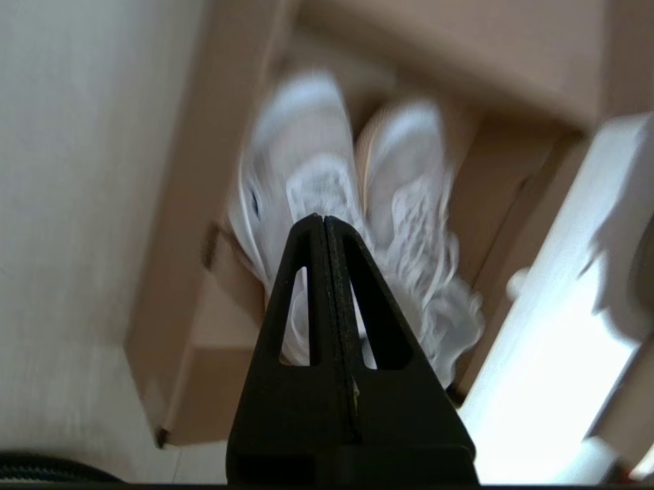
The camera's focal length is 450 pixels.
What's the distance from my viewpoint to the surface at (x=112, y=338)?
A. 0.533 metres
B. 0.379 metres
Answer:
B.
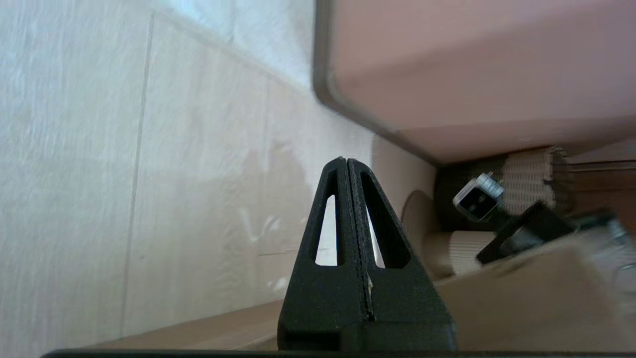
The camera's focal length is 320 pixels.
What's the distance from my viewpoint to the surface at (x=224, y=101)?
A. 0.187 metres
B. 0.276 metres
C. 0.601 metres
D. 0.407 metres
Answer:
D.
